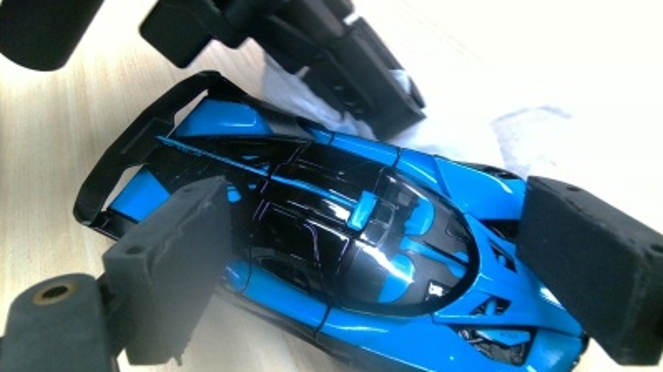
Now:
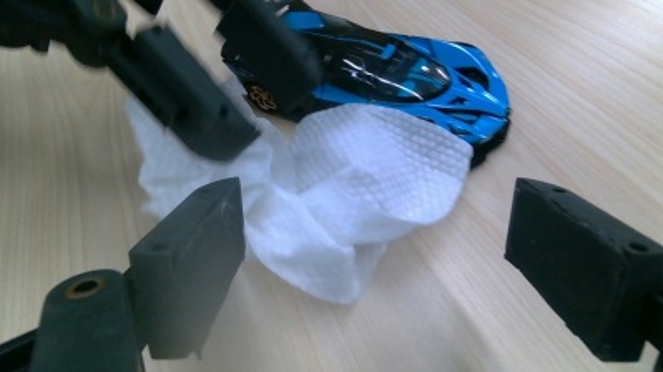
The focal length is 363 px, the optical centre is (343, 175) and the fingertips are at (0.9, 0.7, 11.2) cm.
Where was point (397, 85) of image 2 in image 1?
[381, 271]
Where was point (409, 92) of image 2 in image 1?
[402, 284]
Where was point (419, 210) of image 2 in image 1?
out of view
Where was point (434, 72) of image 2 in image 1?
[447, 234]
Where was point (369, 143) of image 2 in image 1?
out of view
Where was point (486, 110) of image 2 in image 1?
[547, 324]
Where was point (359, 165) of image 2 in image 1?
out of view
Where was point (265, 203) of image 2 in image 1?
out of view
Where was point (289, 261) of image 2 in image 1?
out of view
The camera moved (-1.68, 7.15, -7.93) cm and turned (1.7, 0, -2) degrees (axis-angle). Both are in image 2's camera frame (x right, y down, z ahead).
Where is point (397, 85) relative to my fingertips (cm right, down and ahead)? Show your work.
Same point in image 1: (381, 271)
Lens distortion: small
With the camera's turn undone = (381, 271) rotated by (-1.7, 0, 2) degrees = (378, 284)
Parallax in y = 284 - 85 = 199 px
Pixels from centre = 284 - 175 = 109 px
Depth = (focal length * move down - pixels from centre * move ahead) / parallax = (363 * 7.15 - 109 * (-7.93)) / 199 = (2595.45 - (-864.37)) / 199 = 3459.82 / 199 = 17.4 cm
Right of the camera = (x - centre x) * depth / focal length = (397 - 343) * 17.4 / 363 = 2.6 cm
Down from the camera = (y - centre y) * depth / focal length = (85 - 175) * 17.4 / 363 = -4.3 cm
Offset = (right, down, depth) - fingertips = (2.6, -4.3, 17.4) - (0.9, 0.7, 11.2) = (1.7, -5.0, 6.2) cm
Between the fingers? no
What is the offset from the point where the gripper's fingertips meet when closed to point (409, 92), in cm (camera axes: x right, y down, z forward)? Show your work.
Same point in image 1: (402, 284)
Lens distortion: small
With the camera's turn undone = (402, 284) rotated by (-1.7, 0, 2) degrees = (398, 298)
Parallax in y = 298 - 92 = 206 px
Pixels from centre = 298 - 175 = 123 px
Depth = (focal length * move down - pixels from centre * move ahead) / parallax = (363 * 7.15 - 123 * (-7.93)) / 206 = (2595.45 - (-975.39)) / 206 = 3570.84 / 206 = 17.3 cm
Right of the camera = (x - centre x) * depth / focal length = (409 - 343) * 17.3 / 363 = 3.1 cm
Down from the camera = (y - centre y) * depth / focal length = (92 - 175) * 17.3 / 363 = -4.0 cm
Offset = (right, down, depth) - fingertips = (3.1, -4.0, 17.3) - (0.9, 0.7, 11.2) = (2.2, -4.7, 6.1) cm
Between the fingers? no
